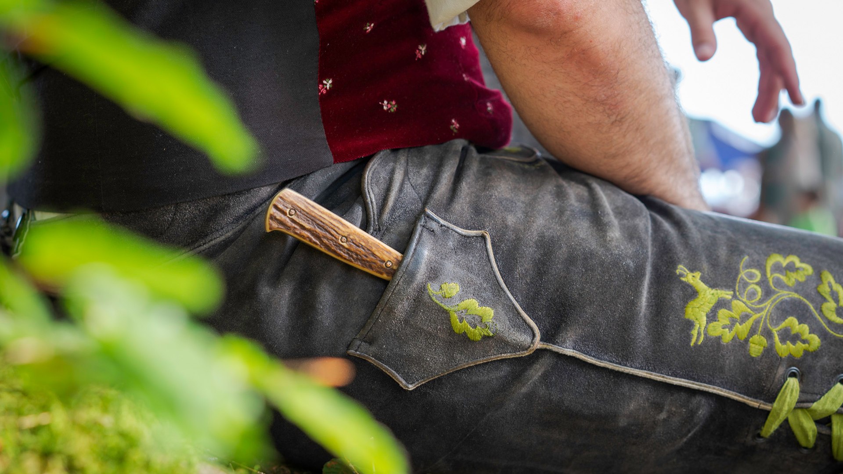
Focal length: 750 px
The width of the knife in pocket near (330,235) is 0.026 m.
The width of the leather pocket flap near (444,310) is 0.109 m.
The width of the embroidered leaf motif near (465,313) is 0.026 m.
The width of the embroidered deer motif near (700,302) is 0.035 m.
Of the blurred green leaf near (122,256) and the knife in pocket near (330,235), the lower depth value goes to the blurred green leaf.
